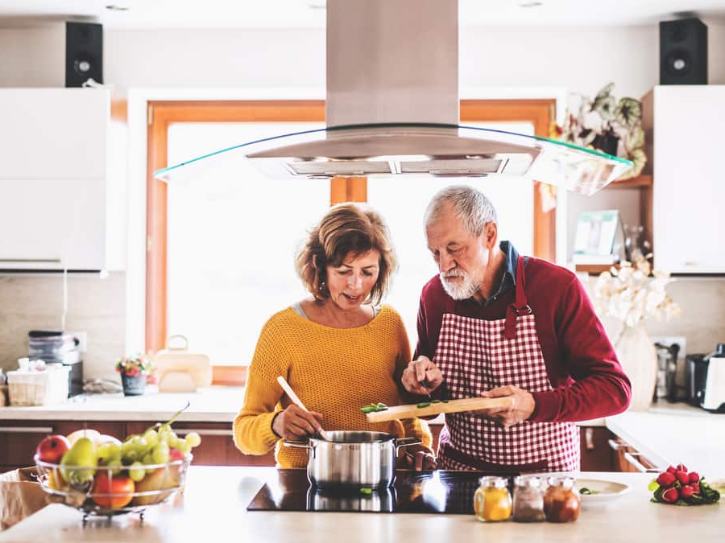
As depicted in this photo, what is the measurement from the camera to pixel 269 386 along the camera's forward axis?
2378 mm

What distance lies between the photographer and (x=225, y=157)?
2.02 metres

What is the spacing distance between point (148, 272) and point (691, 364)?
2655mm

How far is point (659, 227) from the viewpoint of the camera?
3784 mm

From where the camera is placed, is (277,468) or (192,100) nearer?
(277,468)

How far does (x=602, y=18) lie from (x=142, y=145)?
232cm

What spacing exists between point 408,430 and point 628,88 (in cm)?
244

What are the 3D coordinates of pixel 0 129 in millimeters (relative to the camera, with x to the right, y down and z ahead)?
(-1644, -644, 3919)

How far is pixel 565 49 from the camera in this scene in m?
4.16

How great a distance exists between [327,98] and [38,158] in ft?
7.51

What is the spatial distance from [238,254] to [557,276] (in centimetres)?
233

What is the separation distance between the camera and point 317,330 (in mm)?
2435

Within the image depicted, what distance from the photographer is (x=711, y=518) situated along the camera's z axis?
1.84m

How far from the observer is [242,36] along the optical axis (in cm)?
422

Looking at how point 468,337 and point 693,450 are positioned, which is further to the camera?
point 693,450

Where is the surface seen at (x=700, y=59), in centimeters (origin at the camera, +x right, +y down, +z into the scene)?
(154, -96, 393)

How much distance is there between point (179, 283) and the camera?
446 cm

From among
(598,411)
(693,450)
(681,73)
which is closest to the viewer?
(598,411)

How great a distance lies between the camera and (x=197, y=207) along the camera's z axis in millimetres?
4455

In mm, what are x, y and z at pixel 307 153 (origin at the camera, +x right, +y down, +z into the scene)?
(-128, -274, 1999)

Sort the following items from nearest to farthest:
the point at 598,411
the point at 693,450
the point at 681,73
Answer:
the point at 598,411, the point at 693,450, the point at 681,73

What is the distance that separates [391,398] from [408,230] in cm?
206

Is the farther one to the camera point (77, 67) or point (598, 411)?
point (77, 67)
